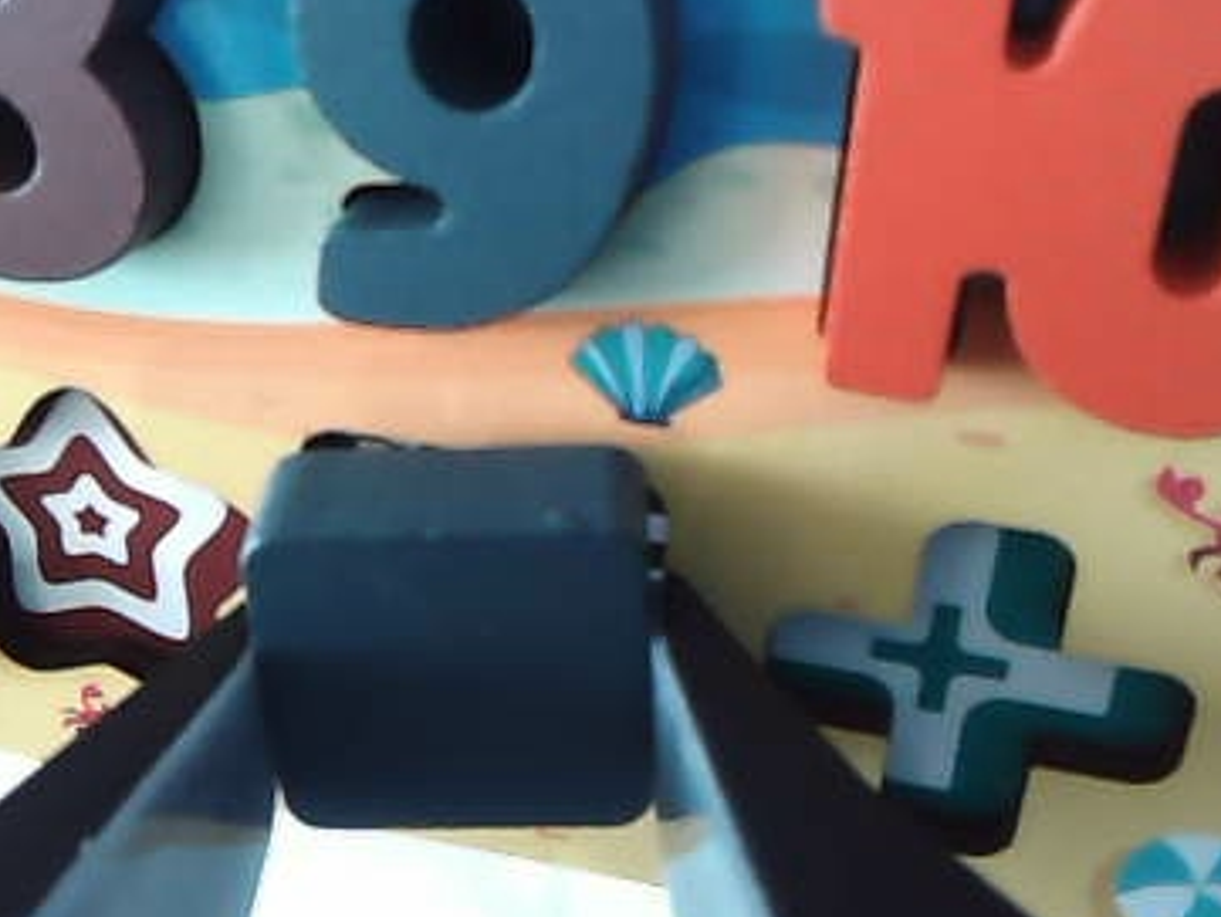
sensor-to-cube distance ... 113 mm.
width of the cube in scene ... 30 mm.
